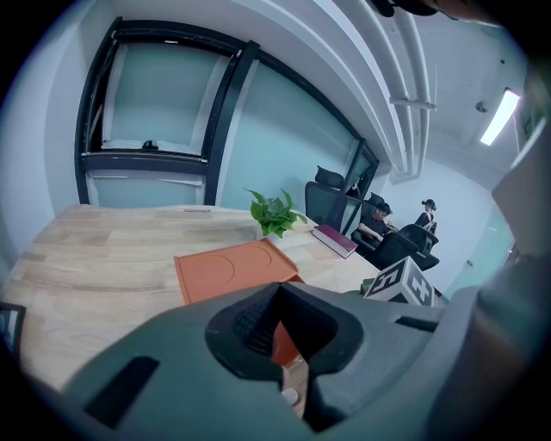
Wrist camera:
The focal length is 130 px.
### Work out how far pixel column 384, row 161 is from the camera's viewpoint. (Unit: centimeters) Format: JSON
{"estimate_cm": 181.5}

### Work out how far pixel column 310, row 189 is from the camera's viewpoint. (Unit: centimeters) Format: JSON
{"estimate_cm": 103.2}

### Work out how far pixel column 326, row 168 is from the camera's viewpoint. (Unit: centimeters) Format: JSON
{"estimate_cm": 143.3}

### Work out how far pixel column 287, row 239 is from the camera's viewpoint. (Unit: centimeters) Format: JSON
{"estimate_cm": 56.2}

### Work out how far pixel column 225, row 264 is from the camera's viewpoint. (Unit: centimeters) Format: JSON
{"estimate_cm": 25.7}

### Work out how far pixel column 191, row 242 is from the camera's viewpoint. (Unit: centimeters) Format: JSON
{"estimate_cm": 37.0}

